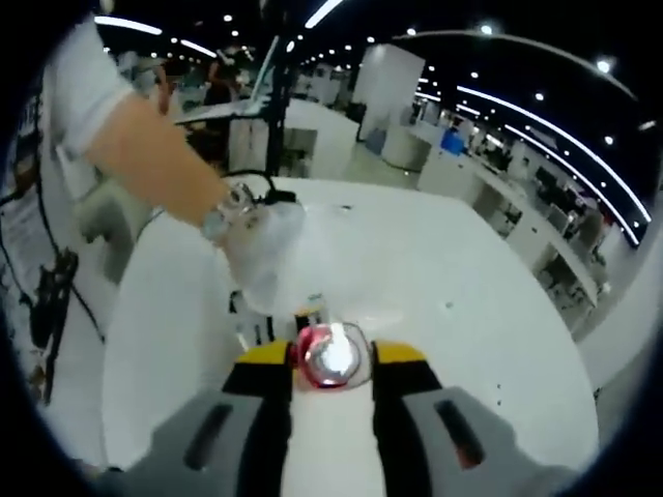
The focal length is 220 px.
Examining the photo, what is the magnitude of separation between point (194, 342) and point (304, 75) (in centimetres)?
515.0

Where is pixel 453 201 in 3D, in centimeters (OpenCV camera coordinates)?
(55.9, -21.0, 87.9)

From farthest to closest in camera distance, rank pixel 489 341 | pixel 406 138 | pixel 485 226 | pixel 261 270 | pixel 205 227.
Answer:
1. pixel 406 138
2. pixel 485 226
3. pixel 489 341
4. pixel 205 227
5. pixel 261 270

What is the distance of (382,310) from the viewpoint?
1.127 feet

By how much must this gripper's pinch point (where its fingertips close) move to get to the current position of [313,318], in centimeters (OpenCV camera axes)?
(-3.1, 1.9, 8.7)

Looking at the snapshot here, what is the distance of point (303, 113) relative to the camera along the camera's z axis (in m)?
1.817

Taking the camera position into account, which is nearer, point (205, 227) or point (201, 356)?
point (205, 227)

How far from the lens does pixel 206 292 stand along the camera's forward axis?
28.5 centimetres

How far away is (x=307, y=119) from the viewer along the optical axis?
1780mm

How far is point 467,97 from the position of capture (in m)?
3.260

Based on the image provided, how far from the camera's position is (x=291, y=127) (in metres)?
1.765

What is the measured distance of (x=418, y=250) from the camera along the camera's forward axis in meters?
0.501

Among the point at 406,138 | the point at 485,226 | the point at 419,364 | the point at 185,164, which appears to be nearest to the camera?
the point at 419,364

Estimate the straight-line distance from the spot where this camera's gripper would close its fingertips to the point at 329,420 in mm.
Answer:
168

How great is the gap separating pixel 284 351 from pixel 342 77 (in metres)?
5.161

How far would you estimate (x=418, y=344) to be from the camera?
30.5cm

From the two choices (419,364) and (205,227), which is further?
(205,227)

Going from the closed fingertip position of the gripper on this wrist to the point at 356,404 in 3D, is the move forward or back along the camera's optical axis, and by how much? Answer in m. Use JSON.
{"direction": "forward", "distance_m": 0.091}

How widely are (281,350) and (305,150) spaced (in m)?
2.107

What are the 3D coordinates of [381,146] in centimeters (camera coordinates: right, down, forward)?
(88.4, -180.3, 353.7)

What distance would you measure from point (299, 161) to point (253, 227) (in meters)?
2.106

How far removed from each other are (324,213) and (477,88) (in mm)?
5115

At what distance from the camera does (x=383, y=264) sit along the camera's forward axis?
0.431 metres

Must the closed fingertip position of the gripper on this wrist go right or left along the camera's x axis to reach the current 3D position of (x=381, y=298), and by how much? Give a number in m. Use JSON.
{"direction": "right", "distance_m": 0.074}

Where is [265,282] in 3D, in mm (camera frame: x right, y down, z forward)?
(-41, 22, 126)

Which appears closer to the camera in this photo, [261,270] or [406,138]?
[261,270]

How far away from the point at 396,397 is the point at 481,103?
5.399 metres
